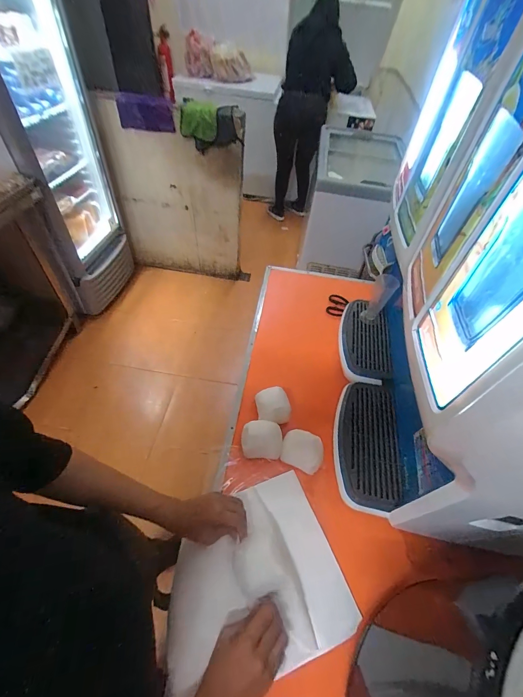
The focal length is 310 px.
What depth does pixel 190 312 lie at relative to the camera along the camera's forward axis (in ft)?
6.83

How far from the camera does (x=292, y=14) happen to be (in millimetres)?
2014

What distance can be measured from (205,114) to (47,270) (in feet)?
3.62

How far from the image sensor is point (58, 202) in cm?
151.7

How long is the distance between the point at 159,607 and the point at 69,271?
5.467 ft

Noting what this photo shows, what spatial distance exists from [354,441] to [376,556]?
199 mm

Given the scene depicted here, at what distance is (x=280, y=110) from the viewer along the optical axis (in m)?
2.32

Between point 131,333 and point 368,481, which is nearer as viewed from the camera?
point 368,481

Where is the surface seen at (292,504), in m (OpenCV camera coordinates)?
(0.059, 0.301, 0.589)

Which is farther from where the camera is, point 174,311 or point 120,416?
point 174,311

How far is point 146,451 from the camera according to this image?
150.4 cm

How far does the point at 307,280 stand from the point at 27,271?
1.32 m

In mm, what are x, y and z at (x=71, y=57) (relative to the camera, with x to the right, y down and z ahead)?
(-944, -1444, 1512)

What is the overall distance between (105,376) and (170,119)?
4.558ft

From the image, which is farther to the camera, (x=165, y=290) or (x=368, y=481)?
(x=165, y=290)

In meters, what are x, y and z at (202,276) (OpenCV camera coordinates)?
(-0.433, -0.531, 2.250)

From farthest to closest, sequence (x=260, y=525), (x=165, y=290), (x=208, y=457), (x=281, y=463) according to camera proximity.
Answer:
(x=165, y=290), (x=208, y=457), (x=281, y=463), (x=260, y=525)

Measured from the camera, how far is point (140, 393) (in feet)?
5.59

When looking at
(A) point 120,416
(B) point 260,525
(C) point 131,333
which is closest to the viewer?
(B) point 260,525

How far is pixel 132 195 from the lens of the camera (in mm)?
1906

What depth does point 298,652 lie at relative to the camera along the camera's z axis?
0.46 m

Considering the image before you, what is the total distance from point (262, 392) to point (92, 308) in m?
1.56

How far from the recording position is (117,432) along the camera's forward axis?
1.56m
